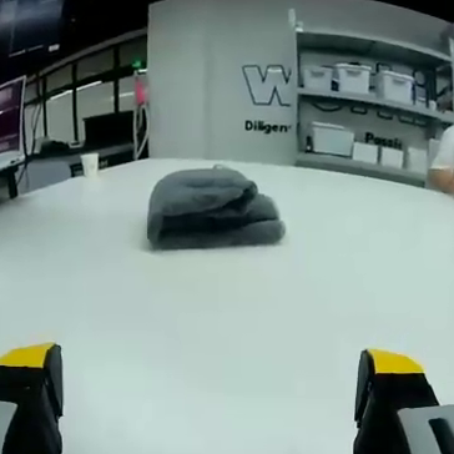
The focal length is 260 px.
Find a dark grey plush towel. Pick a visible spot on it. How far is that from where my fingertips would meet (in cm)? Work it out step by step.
Where the fingertips would meet: at (222, 338), depth ≈ 12.8 cm
Dark grey plush towel: at (213, 207), depth ≈ 35.8 cm
Ahead = object depth - fingertip depth = 35.8 - 12.8 = 23.0 cm
Right of the fingertips ≈ 0.7 cm
Down from the fingertips ≈ -8.6 cm
Straight-line distance = √(ahead² + right² + down²) = √(23.0² + 0.7² + (-8.6)²) = 24.6 cm
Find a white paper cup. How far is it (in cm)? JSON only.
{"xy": [91, 157], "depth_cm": 91.9}
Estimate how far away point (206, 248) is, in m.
0.375
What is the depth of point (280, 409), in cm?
14.3
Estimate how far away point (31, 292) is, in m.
0.265
